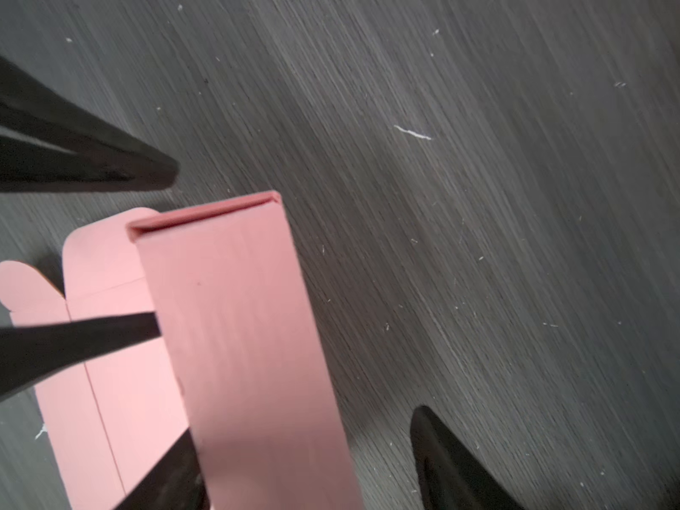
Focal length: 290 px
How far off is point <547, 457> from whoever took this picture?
Approximately 19.3 centimeters.

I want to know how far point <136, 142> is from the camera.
Approximately 8.5 centimeters.

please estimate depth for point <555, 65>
Approximately 18.1 centimeters.

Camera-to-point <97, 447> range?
Approximately 17.9 centimeters.

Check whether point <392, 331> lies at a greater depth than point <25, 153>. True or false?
True.

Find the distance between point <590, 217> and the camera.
Approximately 18.7 centimeters.

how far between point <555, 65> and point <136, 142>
Approximately 22.6 centimeters.

